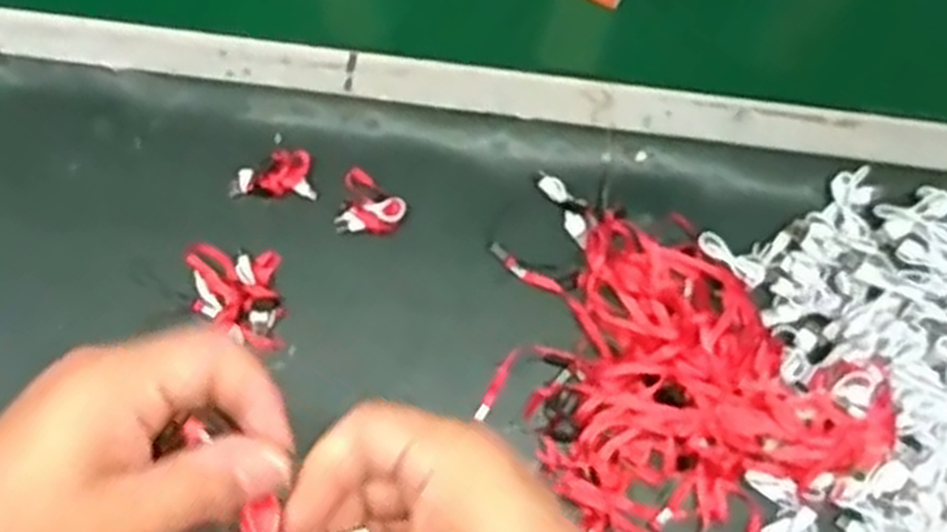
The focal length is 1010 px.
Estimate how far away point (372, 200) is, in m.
0.755
